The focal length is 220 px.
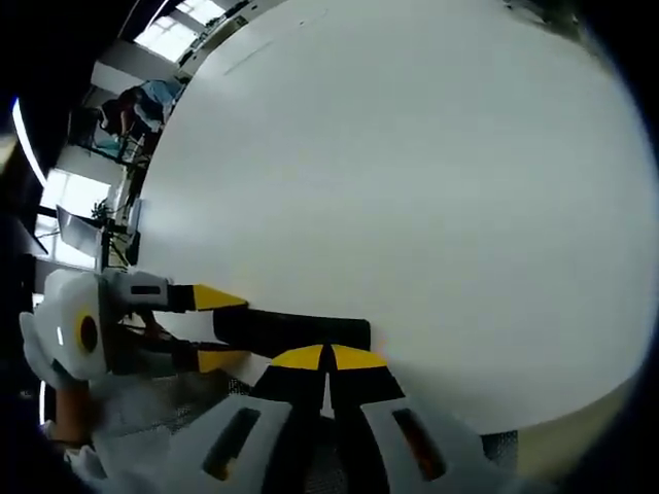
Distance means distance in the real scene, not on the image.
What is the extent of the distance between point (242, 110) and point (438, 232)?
0.302 meters

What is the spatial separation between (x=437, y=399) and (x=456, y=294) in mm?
69

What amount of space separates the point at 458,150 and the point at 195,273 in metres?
0.299

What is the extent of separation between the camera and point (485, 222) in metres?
0.105

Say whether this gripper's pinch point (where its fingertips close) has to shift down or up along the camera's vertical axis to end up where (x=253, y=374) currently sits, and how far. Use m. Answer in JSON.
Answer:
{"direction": "down", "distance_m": 0.062}

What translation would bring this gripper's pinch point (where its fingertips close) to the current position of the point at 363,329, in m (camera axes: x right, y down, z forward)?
(0.011, -0.005, -0.003)

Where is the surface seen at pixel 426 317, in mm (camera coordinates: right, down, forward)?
(58, 42, 114)

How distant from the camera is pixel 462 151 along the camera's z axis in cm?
11.5

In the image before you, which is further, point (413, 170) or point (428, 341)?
point (413, 170)

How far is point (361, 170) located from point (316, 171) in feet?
0.128

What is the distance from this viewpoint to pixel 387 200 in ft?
0.450

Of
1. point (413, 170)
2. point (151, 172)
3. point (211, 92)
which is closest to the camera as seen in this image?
point (413, 170)

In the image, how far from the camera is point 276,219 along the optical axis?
18.0cm

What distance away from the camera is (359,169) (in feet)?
0.493

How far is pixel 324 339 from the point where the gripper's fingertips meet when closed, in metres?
0.016

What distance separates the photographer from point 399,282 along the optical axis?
0.413 ft

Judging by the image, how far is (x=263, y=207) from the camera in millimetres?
191

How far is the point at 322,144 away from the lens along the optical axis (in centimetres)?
17.0

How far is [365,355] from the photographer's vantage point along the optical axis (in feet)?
0.300

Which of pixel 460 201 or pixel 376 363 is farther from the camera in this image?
pixel 460 201

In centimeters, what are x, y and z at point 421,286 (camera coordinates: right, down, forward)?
(5.5, 2.4, 11.9)

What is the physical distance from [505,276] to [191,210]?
1.172 ft

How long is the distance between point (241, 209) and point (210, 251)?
0.218 ft

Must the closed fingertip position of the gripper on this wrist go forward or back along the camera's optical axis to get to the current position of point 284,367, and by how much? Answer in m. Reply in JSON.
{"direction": "back", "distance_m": 0.047}

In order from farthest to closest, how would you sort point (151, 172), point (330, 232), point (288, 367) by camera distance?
point (151, 172) → point (330, 232) → point (288, 367)

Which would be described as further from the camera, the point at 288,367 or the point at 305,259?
the point at 305,259

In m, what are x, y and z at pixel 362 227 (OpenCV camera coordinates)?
(0.023, -0.012, 0.142)
